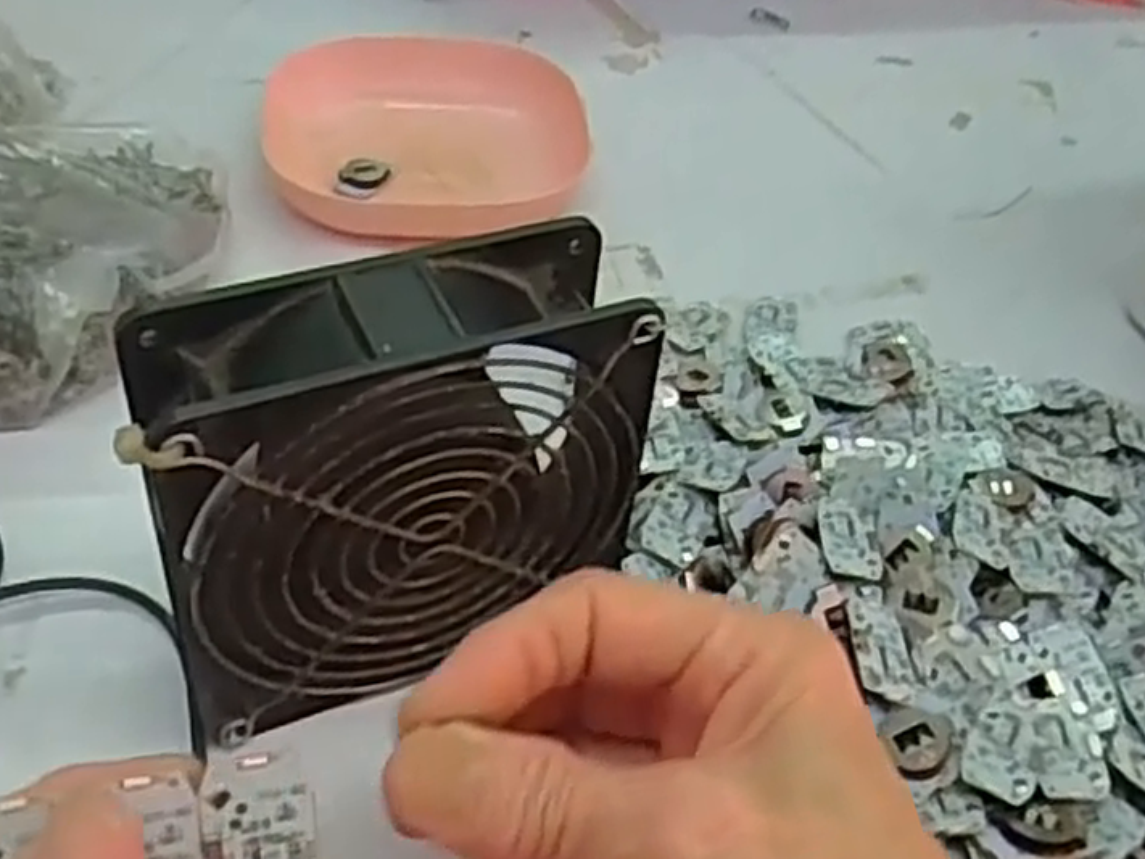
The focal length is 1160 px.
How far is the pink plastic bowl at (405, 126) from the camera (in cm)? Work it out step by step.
Edges: (260, 138), (590, 138)
True size ≈ 14.1 cm
Size in the image = 590 - 260 = 330 px
Distance from the camera = focal length * true size / size in the image = 1160 * 14.1 / 330 = 49.6 cm
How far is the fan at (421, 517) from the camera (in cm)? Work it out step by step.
Edges: (117, 455), (664, 313)
True size ≈ 14.4 cm
Size in the image = sqrt((664 - 117)^2 + (455 - 313)^2) = 565 px
Distance from the camera = focal length * true size / size in the image = 1160 * 14.4 / 565 = 29.6 cm
